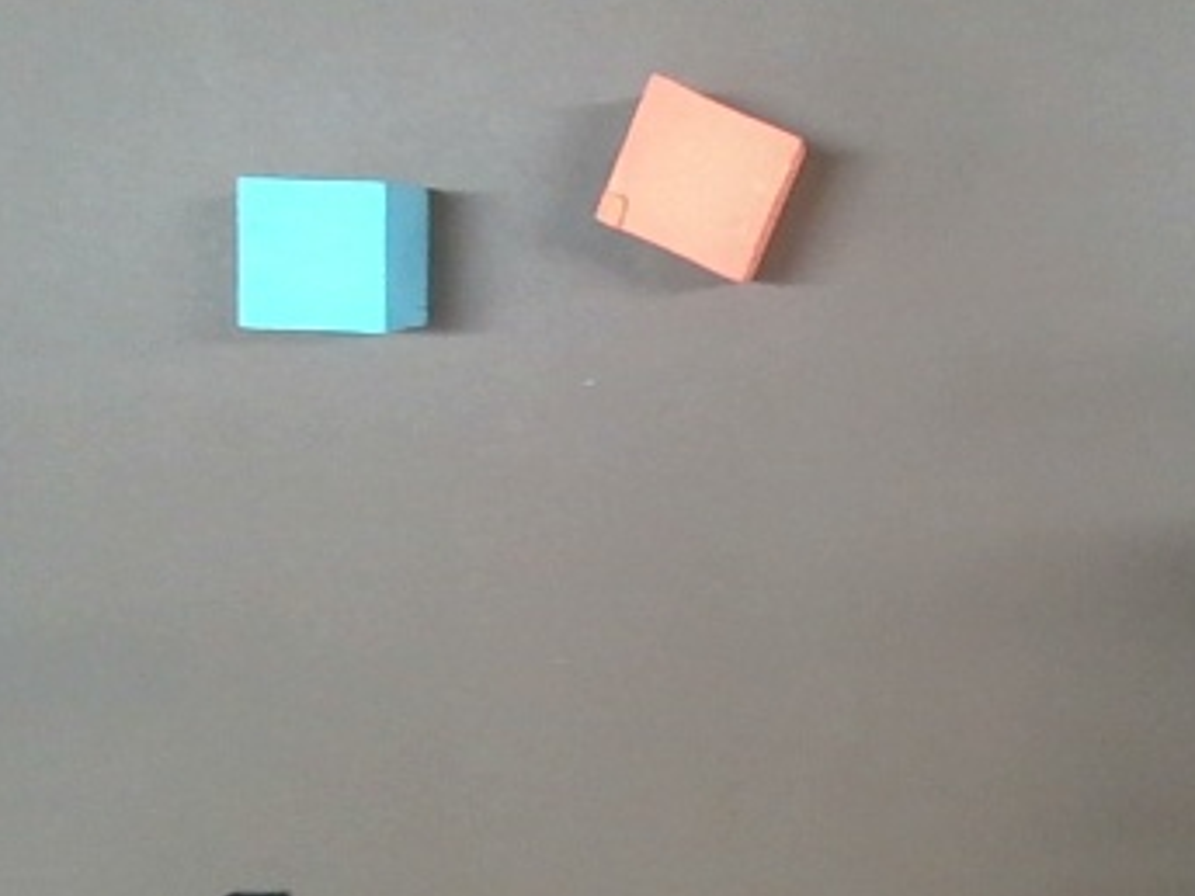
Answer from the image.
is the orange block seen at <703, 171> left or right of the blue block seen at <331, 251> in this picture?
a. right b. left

a.

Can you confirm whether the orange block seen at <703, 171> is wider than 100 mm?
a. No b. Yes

a.

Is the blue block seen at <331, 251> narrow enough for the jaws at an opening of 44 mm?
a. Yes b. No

b.

